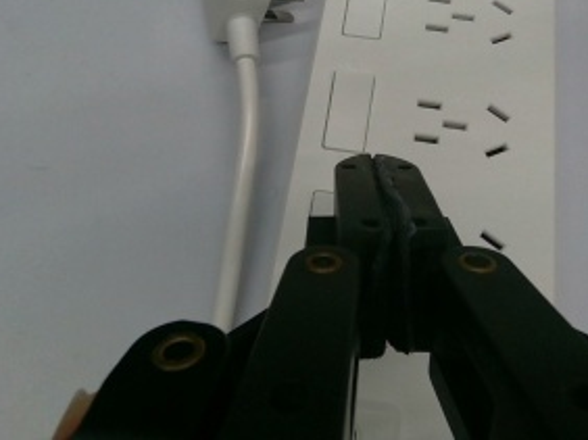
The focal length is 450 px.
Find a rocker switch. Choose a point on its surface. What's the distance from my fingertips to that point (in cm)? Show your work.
Where the fingertips would meet: pixel (382, 198), depth ~ 11.2 cm
Rocker switch: pixel (349, 111), depth ~ 15.4 cm
Ahead = object depth - fingertip depth = 15.4 - 11.2 = 4.2 cm
Right of the fingertips ~ -0.7 cm
Down from the fingertips ~ -2.9 cm
Total distance = sqrt(ahead**2 + right**2 + down**2) = sqrt(4.2**2 + (-0.7)**2 + (-2.9)**2) = 5.2 cm
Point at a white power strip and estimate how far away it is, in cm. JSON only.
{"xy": [443, 76], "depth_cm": 16.0}
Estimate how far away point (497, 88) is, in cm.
15.9
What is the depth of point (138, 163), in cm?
17.2
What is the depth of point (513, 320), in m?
0.062
